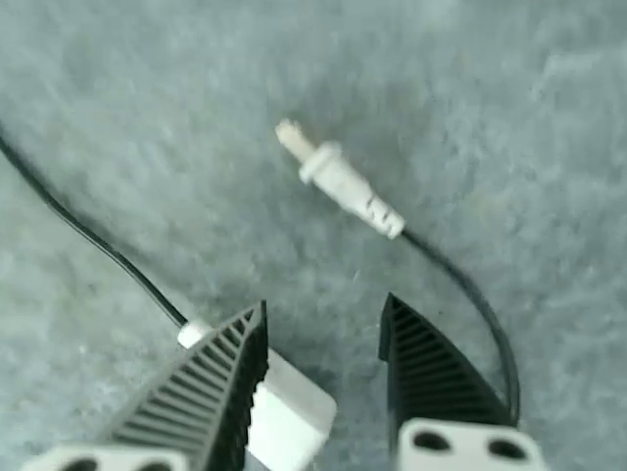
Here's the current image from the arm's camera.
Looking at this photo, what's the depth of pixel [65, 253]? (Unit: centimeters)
17 centimeters.
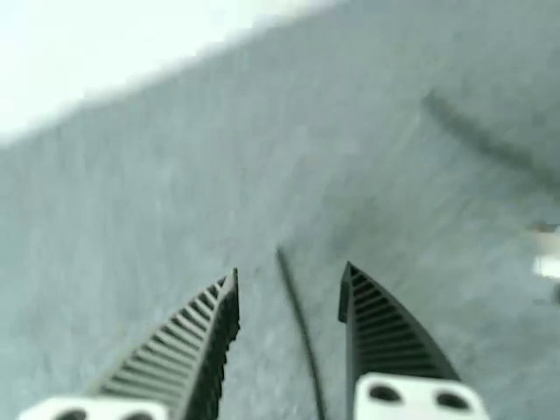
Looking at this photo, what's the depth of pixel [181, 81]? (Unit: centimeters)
38 centimeters.
